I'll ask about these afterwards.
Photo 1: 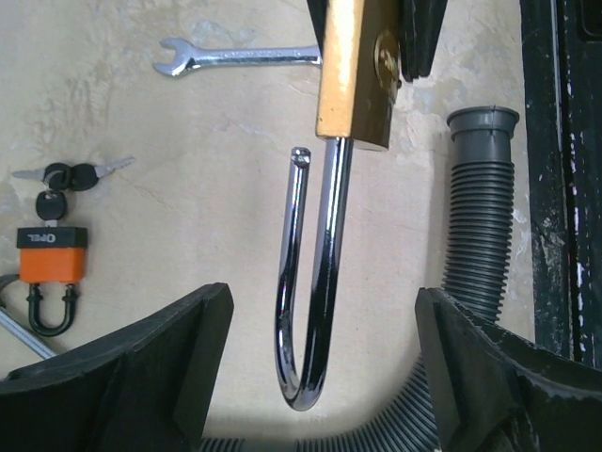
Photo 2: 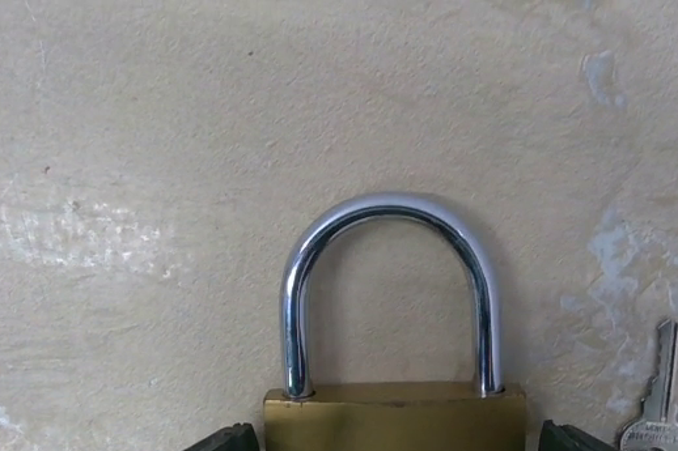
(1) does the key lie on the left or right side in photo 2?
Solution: right
